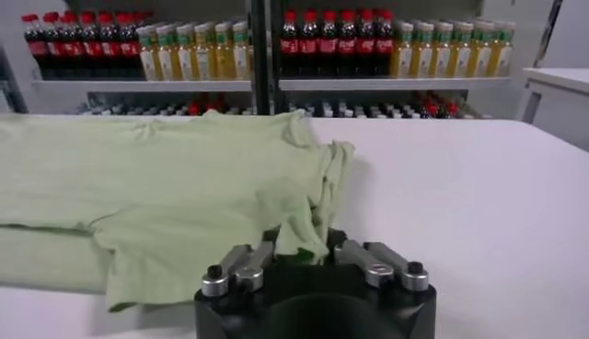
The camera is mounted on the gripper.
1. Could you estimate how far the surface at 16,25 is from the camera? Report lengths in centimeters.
~113.4 cm.
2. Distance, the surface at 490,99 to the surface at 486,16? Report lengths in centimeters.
~30.4 cm.
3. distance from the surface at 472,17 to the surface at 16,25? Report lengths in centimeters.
~168.8 cm.
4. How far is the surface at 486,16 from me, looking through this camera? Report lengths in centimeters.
~105.7 cm.
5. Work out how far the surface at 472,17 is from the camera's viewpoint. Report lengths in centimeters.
~106.6 cm.
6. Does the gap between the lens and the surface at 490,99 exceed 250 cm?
No.
